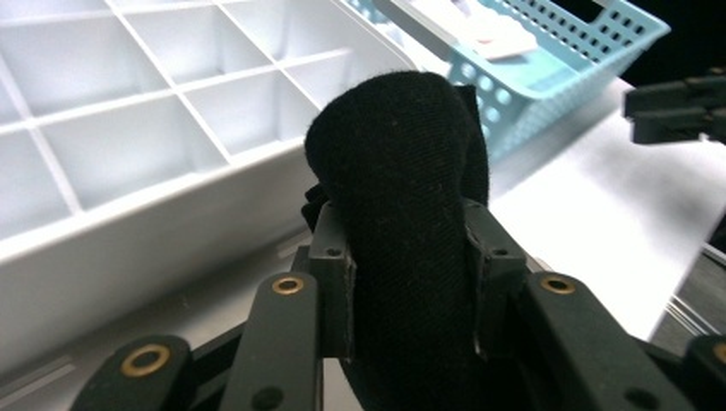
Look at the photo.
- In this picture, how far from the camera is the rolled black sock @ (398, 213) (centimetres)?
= 7.9
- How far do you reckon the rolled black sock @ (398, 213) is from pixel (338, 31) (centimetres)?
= 21.9
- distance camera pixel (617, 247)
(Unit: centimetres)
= 28.0
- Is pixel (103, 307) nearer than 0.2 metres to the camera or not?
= Yes
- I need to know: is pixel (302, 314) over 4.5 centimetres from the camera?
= Yes
